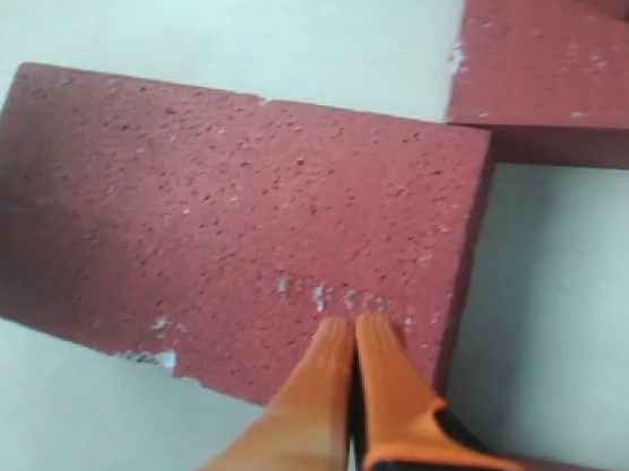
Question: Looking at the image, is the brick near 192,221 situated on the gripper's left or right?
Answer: Left, as far as I can tell.

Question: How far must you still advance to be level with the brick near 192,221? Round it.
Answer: The brick near 192,221: 0.11 m.

